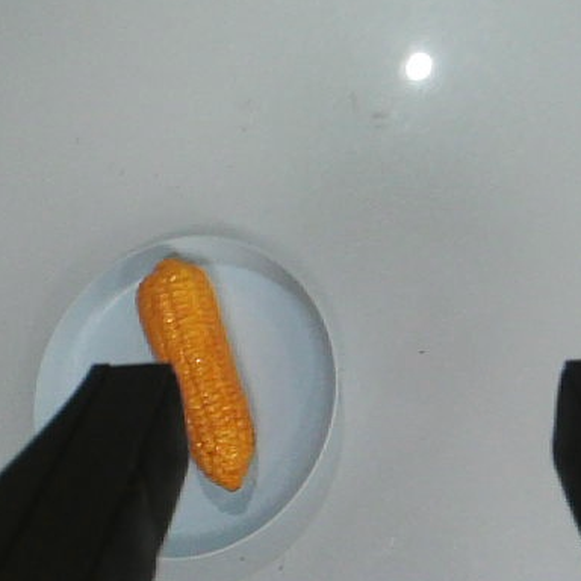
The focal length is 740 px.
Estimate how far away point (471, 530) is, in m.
0.417
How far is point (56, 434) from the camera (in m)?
0.093
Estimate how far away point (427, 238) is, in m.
0.464
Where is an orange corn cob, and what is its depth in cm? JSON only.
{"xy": [180, 318], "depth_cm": 42.5}
